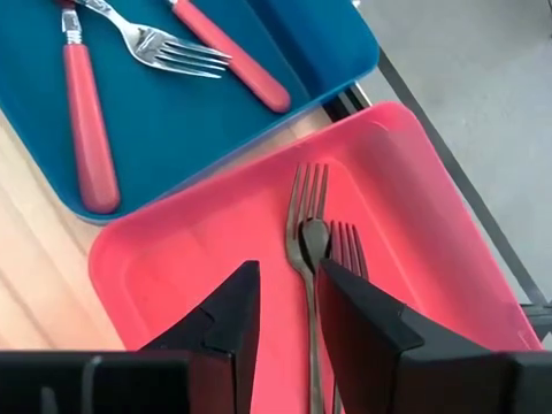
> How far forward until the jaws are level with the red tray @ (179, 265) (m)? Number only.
0.096
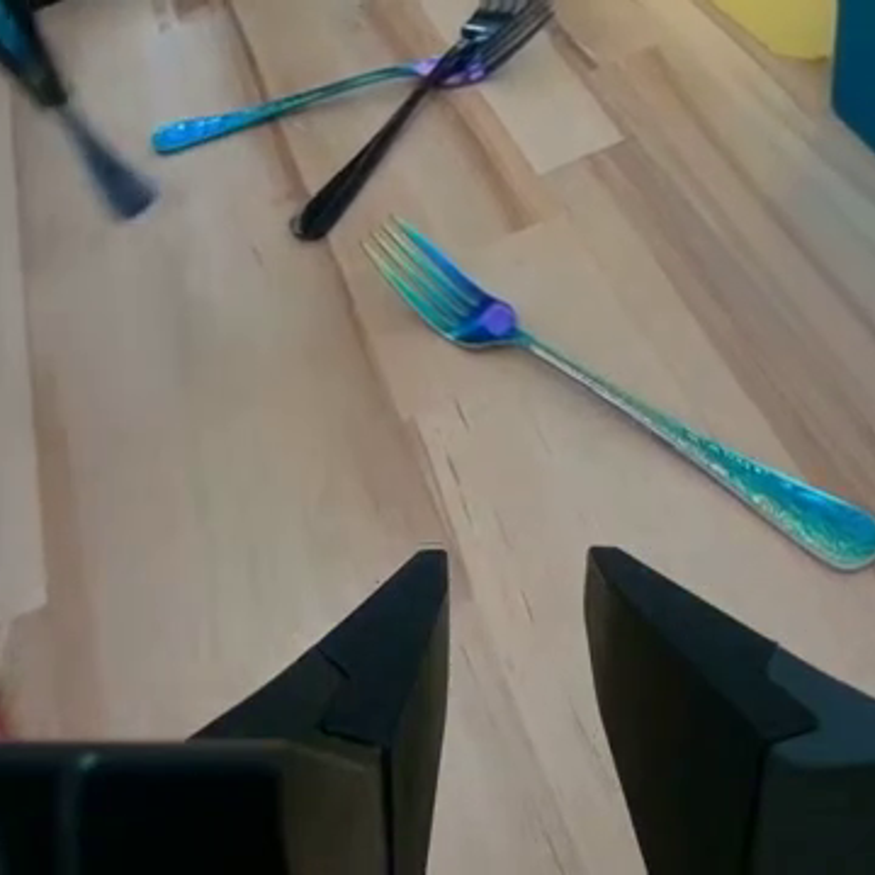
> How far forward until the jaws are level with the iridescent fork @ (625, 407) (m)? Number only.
0.159
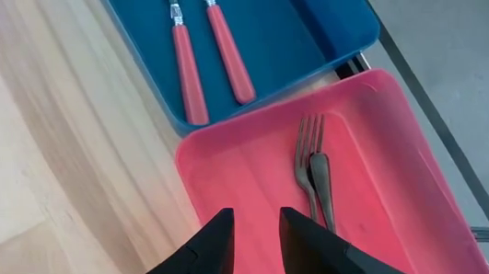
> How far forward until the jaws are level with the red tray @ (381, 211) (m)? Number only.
0.156
